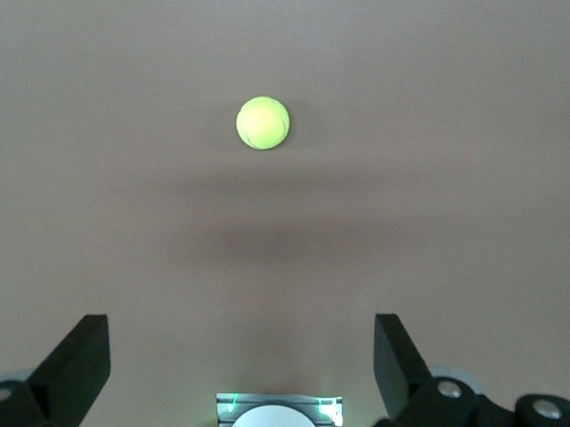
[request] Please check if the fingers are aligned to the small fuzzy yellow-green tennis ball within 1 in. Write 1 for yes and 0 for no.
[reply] 0
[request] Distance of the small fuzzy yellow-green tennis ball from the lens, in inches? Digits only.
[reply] 21.8
